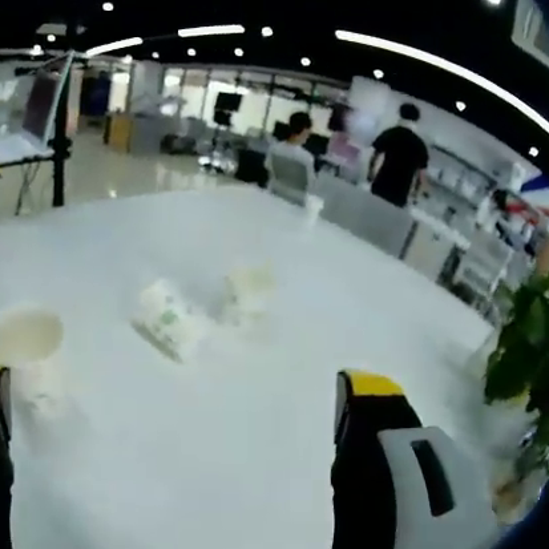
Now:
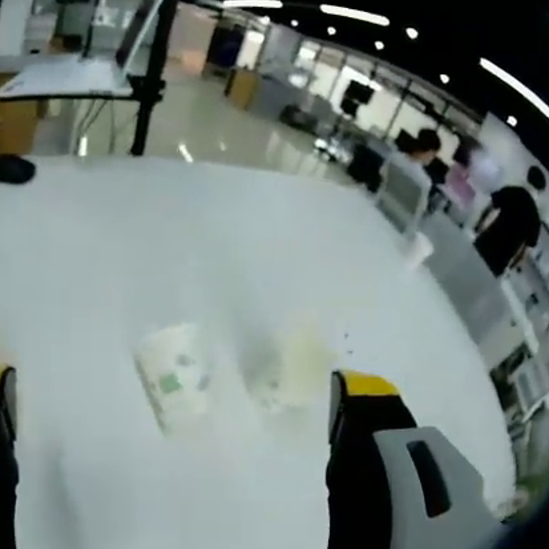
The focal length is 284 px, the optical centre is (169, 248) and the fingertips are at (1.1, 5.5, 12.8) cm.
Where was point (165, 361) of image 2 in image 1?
[158, 306]
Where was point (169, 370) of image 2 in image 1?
[164, 309]
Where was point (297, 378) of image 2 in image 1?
[250, 291]
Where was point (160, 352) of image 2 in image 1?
[152, 303]
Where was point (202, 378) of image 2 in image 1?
[187, 306]
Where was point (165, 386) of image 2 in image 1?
[166, 319]
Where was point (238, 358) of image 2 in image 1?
[202, 306]
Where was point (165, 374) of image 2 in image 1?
[162, 312]
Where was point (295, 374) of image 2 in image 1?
[248, 289]
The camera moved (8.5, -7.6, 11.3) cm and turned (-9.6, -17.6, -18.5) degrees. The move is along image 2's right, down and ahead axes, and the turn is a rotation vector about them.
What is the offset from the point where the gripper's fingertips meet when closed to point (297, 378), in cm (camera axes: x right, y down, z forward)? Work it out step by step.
In image 1: (250, 291)
Lens distortion: too large to triangulate
Estimated depth ≈ 22.7 cm
Right of the camera ≈ 12.0 cm
Down from the camera ≈ 12.2 cm
Offset = (right, down, depth) − fingertips = (12.0, 12.2, 22.7) − (1.1, 5.5, 12.8) = (10.9, 6.7, 9.9) cm
Between the fingers? no
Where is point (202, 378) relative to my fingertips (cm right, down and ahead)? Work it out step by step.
In image 1: (187, 306)
Lens distortion: too large to triangulate
Estimated depth ≈ 23.5 cm
Right of the camera ≈ 3.0 cm
Down from the camera ≈ 11.6 cm
Offset = (right, down, depth) − fingertips = (3.0, 11.6, 23.5) − (1.1, 5.5, 12.8) = (1.9, 6.1, 10.7) cm
Between the fingers? no
